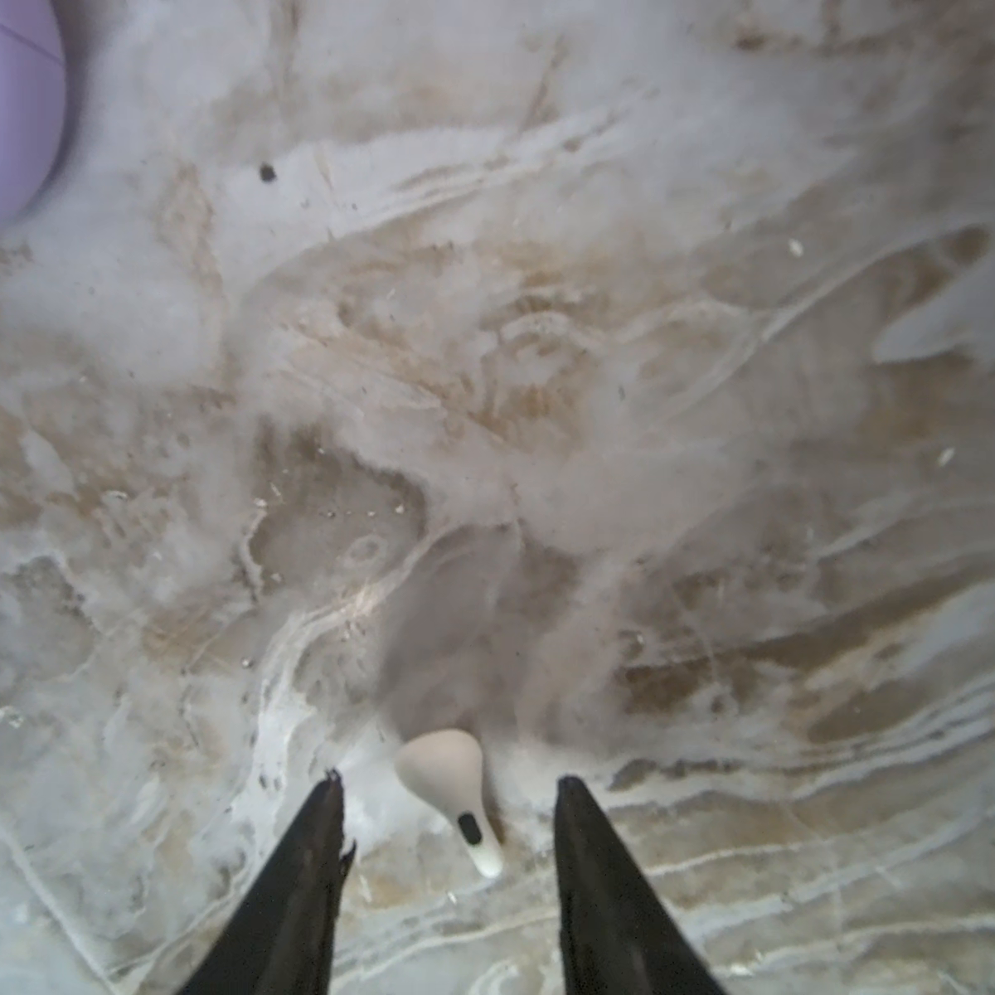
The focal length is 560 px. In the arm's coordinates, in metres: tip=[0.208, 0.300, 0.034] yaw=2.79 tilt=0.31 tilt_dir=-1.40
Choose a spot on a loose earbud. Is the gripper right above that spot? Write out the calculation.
Loose earbud: at (454, 797)
Spot straight below the gripper: (457, 745)
Gap right in the picture ≈ 0.000 m
Gap up in the picture ≈ -0.009 m
Picture right, in the arm's axes = (cos(yaw), sin(yaw)) = (cos(2.79), sin(2.79)) = (-0.939, 0.344)
Picture up, in the arm's axes = (-sin(yaw), cos(yaw)) = (-0.344, -0.939)
Move = gap right × picture right + gap up × picture up = 0.000 × (-0.939, 0.344) + (-0.009) × (-0.344, -0.939) = (0.003, 0.008) m
Goal = tip + move = (0.208, 0.300) + (0.003, 0.008) = (0.211, 0.308) m
Length of the move = √(0.003² + 0.008²) = 0.009 m
Lined up (within 0.02 m)? 0.009 < 0.02, so yes
